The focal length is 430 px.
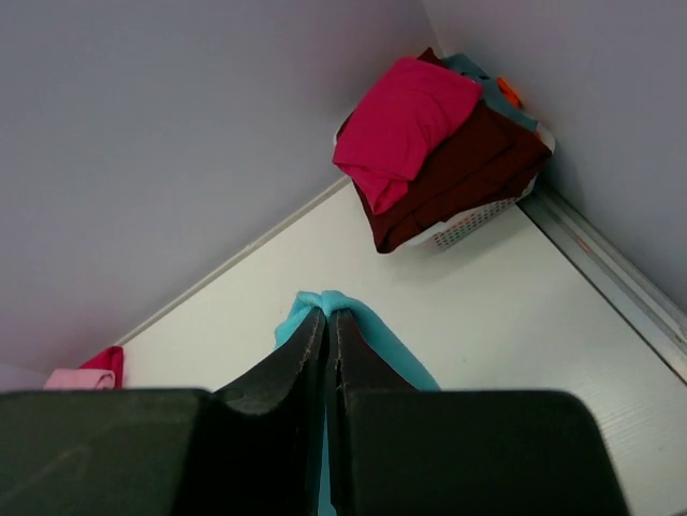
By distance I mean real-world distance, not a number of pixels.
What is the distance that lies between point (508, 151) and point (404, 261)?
0.817 ft

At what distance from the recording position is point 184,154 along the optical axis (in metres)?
0.76

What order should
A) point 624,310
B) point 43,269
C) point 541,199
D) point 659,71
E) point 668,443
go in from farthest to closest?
point 43,269 → point 541,199 → point 624,310 → point 668,443 → point 659,71

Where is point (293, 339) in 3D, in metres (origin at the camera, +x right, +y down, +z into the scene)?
(-0.014, 0.020, 0.111)

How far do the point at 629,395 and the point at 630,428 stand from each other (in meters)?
0.04

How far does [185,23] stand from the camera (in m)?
0.62

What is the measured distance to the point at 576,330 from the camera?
1.764 feet

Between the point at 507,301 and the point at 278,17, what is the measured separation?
1.800 ft

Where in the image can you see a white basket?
(472, 223)

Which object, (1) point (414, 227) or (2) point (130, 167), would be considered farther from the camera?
(2) point (130, 167)

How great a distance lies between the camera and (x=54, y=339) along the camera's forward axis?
97.8 centimetres

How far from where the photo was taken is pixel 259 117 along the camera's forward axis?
75.5 cm

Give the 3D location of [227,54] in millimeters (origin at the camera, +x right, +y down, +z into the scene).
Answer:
(-187, -326, 665)

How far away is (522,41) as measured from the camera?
49.3 centimetres

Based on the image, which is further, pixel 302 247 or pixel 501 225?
pixel 302 247

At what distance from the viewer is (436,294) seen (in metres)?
0.66

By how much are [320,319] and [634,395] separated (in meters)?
0.50

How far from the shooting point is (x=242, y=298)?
2.903ft
